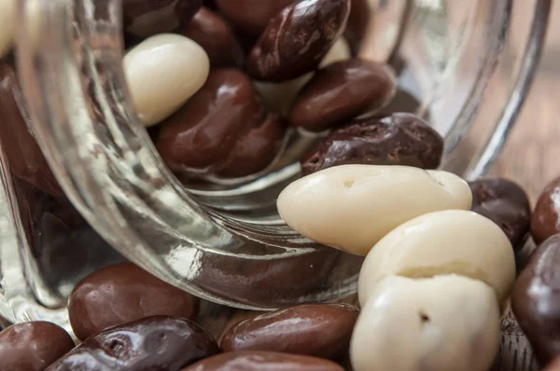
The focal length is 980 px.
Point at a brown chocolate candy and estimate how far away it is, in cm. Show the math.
Pixel: (379, 144)
Edge pixels: (301, 160), (441, 138)
Apparent size = √((441 - 301)² + (160 - 138)²) = 142 px
Actual size ≈ 2.4 cm
Depth = focal length · actual size / apparent size = 980 · 2.4 / 142 = 16.6 cm
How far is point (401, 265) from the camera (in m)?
0.14
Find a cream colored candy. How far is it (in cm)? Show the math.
Pixel: (367, 202)
Edge pixels: (281, 213), (469, 189)
Apparent size = √((469 - 281)² + (213 - 189)²) = 190 px
Actual size ≈ 2.9 cm
Depth = focal length · actual size / apparent size = 980 · 2.9 / 190 = 15.0 cm
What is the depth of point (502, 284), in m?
0.14
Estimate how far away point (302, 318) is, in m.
0.14
